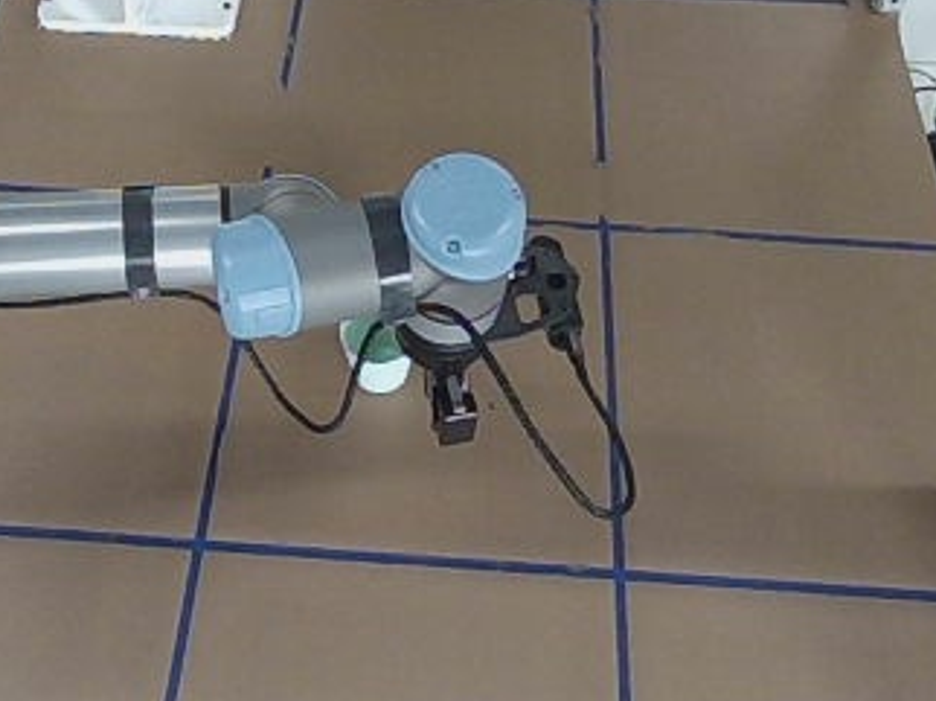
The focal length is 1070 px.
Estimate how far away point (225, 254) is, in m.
0.647
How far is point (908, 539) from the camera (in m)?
1.029
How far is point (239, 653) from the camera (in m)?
0.968
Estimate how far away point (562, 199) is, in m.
1.261
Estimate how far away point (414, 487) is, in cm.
105.6
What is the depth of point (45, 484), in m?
1.058
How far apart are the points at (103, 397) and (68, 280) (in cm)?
39.3
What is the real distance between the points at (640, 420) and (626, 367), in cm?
6.3
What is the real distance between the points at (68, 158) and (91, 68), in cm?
14.7
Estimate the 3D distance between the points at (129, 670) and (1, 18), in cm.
87.4
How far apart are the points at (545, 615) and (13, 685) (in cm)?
48.0
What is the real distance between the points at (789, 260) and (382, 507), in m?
0.542
